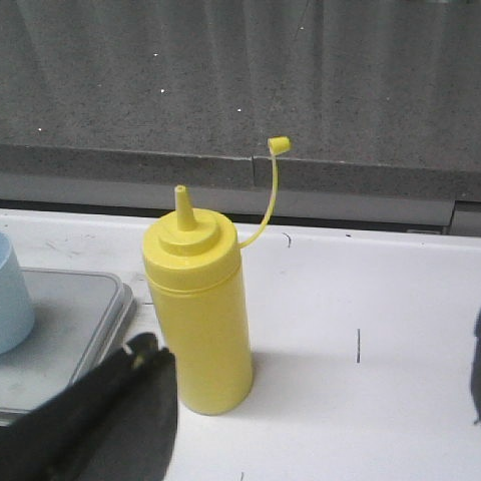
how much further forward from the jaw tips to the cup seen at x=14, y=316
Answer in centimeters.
24.0 cm.
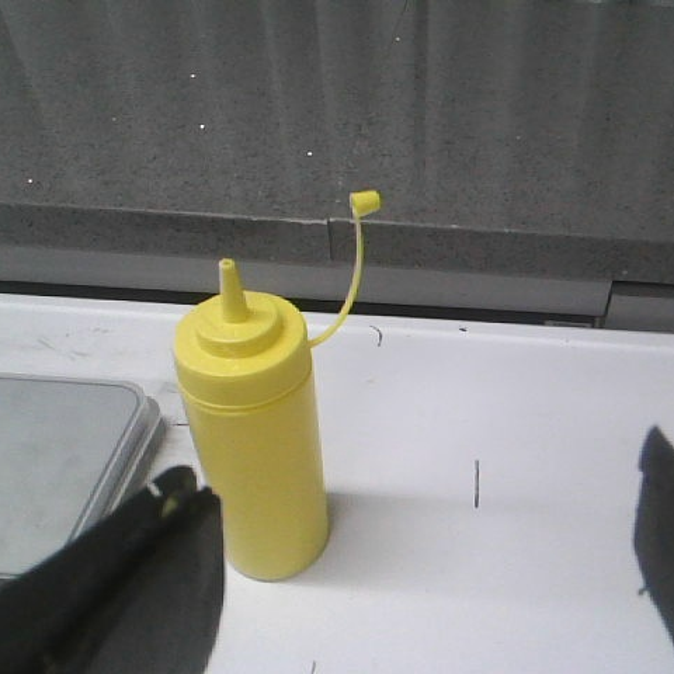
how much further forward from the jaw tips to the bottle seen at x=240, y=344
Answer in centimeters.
17.8 cm.
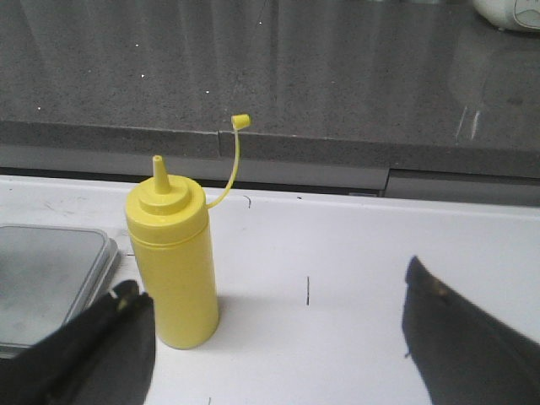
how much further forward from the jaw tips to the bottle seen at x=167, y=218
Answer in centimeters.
17.4 cm.
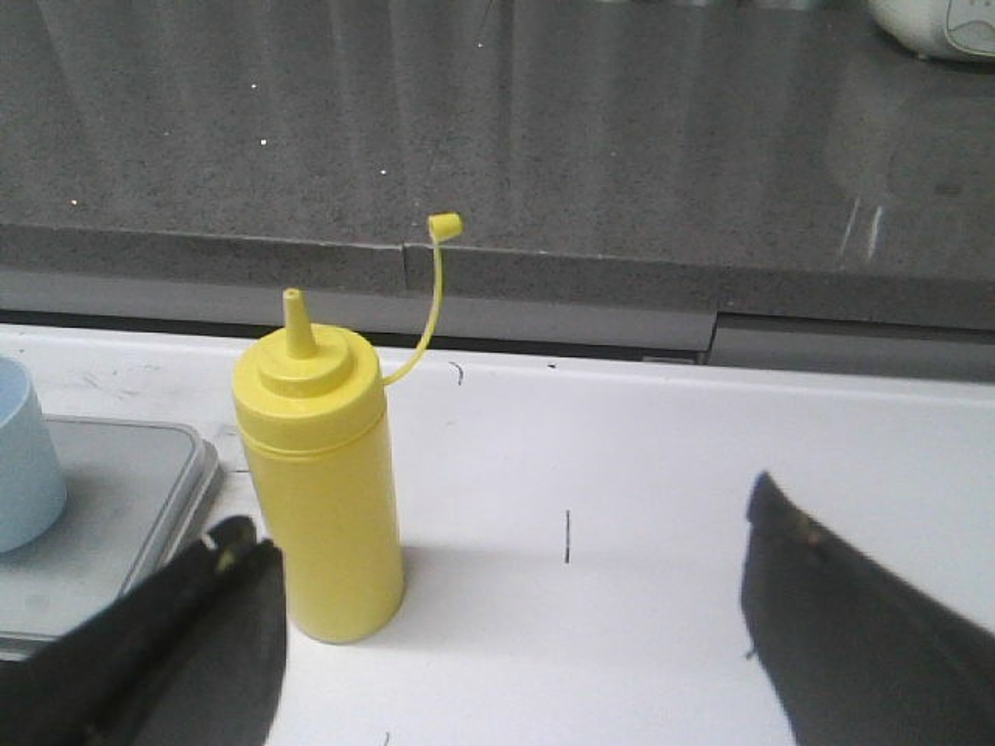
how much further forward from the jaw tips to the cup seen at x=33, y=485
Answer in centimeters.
24.0 cm.
